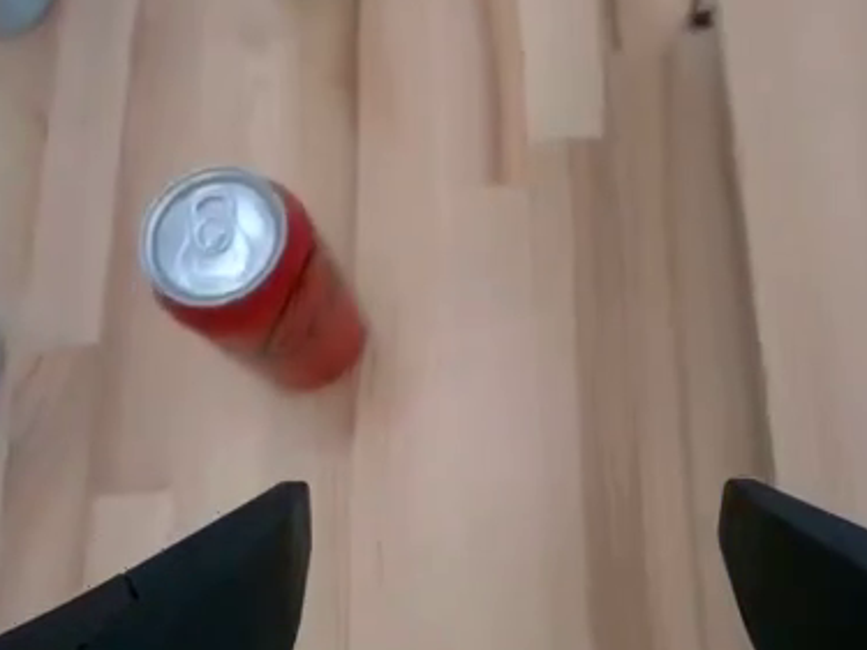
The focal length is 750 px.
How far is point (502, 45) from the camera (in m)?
0.419
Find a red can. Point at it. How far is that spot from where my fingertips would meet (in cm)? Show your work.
Where the fingertips would meet: pixel (526, 507), depth: about 10.9 cm
Red can: pixel (241, 271), depth: about 26.6 cm
Forward = object depth - fingertip depth = 26.6 - 10.9 = 15.7 cm
Right of the fingertips: about -8.6 cm
Down from the fingertips: about -5.6 cm
Total distance = sqrt(forward^2 + right^2 + down^2) = sqrt(15.7^2 + (-8.6)^2 + (-5.6)^2) = 18.8 cm
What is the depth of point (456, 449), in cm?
36.6
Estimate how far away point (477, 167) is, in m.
0.402
